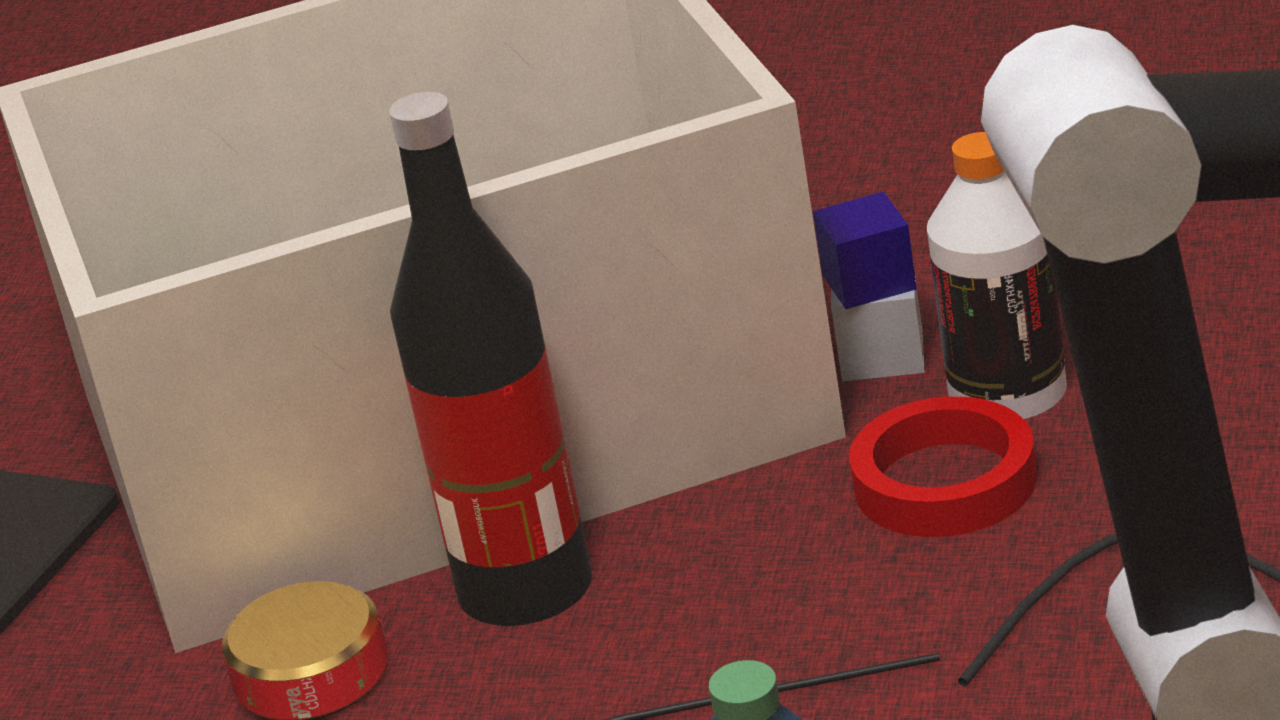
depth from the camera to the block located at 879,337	185 cm
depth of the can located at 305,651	167 cm
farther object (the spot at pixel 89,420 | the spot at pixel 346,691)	the spot at pixel 89,420
